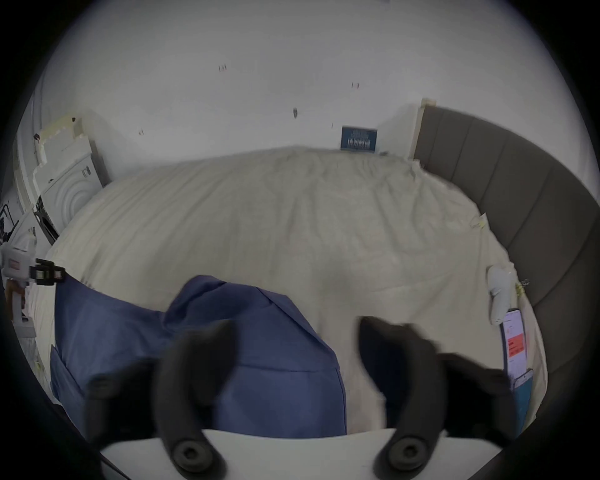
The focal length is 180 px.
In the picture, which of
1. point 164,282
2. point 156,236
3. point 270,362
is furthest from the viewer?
point 156,236

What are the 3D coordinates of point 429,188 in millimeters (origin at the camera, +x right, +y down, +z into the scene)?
(384, -155, 424)

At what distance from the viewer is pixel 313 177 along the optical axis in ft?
1.609

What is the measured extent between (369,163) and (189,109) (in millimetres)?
925

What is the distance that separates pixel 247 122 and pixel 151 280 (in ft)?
2.618

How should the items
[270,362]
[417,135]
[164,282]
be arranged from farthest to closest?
[417,135]
[164,282]
[270,362]

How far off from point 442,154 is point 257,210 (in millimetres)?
656

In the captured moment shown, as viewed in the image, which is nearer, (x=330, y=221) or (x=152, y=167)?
(x=330, y=221)

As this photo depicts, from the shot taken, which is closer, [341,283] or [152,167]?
[341,283]

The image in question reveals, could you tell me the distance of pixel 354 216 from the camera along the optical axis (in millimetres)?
344

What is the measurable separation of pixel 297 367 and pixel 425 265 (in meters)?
0.249

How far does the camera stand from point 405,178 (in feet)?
1.577

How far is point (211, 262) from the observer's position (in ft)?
0.884

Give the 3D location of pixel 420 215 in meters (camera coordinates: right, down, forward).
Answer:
(0.270, -0.056, 0.339)

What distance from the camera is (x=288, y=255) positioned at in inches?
11.00

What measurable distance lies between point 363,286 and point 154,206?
593mm

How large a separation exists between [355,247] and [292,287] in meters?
0.124

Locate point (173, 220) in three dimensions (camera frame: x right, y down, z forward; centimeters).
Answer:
(-30.8, -4.9, 35.8)

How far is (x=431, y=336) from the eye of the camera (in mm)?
169

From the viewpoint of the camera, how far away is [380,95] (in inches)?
22.89

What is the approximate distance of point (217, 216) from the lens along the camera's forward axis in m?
0.362

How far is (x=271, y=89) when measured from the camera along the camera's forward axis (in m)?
0.606

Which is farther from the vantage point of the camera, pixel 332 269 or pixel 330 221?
pixel 330 221
